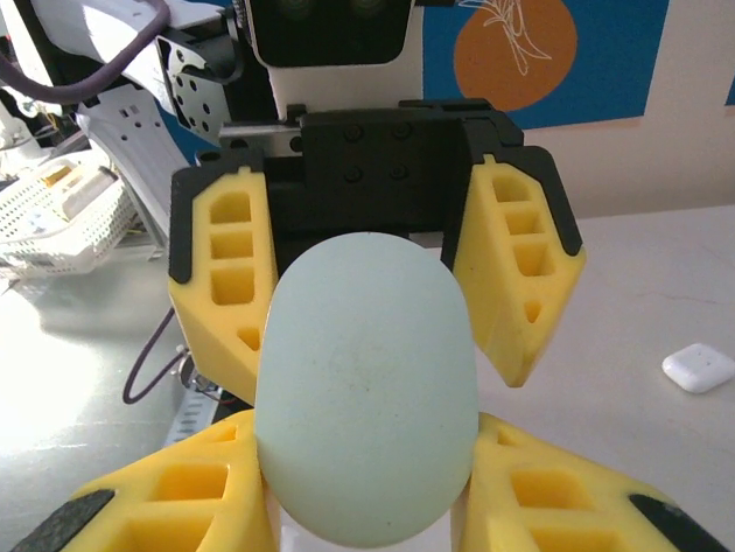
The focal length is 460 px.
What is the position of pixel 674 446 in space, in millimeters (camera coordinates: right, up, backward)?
(275, -152, -408)

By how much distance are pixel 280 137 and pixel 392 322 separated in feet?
0.295

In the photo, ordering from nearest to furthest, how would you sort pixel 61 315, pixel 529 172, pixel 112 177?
pixel 529 172 < pixel 61 315 < pixel 112 177

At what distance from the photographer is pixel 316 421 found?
78mm

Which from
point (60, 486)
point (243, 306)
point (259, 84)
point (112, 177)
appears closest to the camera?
point (243, 306)

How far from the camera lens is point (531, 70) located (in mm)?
632

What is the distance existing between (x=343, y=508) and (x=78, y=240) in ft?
2.648

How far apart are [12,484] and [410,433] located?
584mm

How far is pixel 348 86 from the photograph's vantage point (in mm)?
155

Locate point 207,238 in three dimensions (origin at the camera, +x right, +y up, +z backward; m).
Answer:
(-0.041, 0.010, -0.117)

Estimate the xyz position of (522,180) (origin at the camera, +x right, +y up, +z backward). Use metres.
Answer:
(0.045, 0.028, -0.134)

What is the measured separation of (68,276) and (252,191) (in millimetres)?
818

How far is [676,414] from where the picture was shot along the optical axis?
43.1 cm

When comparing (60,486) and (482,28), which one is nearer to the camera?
(60,486)

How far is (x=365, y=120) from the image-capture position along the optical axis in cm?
14.9

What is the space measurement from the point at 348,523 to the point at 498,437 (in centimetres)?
2.9

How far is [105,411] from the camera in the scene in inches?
21.13

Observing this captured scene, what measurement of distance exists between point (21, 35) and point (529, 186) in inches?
15.52

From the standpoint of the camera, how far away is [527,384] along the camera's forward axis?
0.481 meters

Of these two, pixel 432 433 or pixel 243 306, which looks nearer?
pixel 432 433

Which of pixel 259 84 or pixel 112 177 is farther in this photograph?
pixel 112 177

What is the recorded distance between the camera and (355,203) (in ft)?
0.534

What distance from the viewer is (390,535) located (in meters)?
0.075
